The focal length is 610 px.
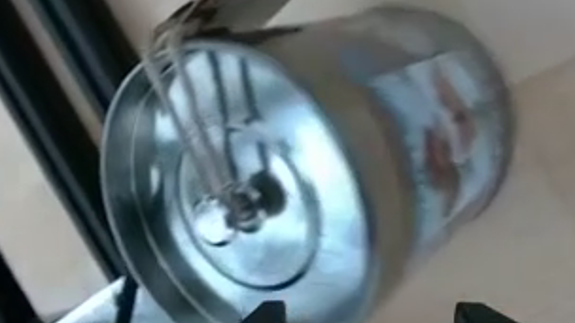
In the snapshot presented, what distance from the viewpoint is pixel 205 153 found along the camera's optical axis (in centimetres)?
14.2

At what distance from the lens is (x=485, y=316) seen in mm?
95

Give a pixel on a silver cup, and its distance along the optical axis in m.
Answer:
(313, 159), 0.125 m

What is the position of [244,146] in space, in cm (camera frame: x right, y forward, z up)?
(-0.9, 13.6, 0.3)

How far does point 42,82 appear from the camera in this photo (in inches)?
11.77

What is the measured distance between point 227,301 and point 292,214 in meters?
0.04

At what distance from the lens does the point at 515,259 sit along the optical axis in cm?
19.5

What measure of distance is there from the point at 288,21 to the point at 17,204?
23.0cm

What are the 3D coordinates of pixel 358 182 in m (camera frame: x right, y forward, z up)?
(0.014, 0.120, -0.004)

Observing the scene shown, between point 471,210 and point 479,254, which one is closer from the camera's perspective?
point 471,210

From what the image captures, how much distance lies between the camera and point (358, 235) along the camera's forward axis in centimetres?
12.2

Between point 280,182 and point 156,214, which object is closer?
point 280,182

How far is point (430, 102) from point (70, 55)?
0.579 ft

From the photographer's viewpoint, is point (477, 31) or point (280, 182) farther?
point (477, 31)

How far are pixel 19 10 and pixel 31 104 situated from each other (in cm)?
4.7

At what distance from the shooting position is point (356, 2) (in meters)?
0.20

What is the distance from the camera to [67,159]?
11.60 inches

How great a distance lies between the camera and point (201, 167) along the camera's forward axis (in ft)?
0.47
